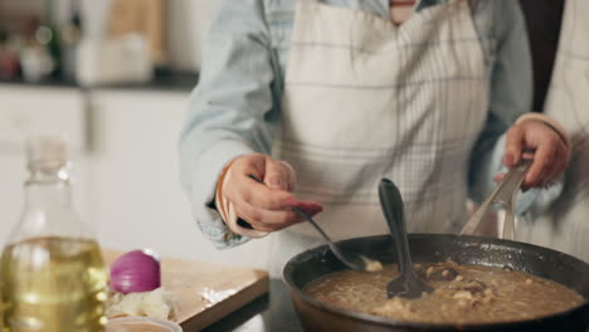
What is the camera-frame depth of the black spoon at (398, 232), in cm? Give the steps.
Edge pixels: (391, 180), (402, 297)
Actual size parallel to the image plane ≈ 13.6 cm
Apparent size = √((402 − 391)² + (297 − 180)²) = 118 px
Focal length ≈ 740 px
Distance = focal length × actual size ÷ apparent size = 740 × 13.6 ÷ 118 = 85.3 cm
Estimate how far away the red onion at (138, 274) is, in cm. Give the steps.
Edge pixels: (109, 271), (161, 271)
Actual size parallel to the image plane ≈ 7.0 cm
Apparent size = 161 − 109 = 52 px
Distance = focal length × actual size ÷ apparent size = 740 × 7.0 ÷ 52 = 99.6 cm
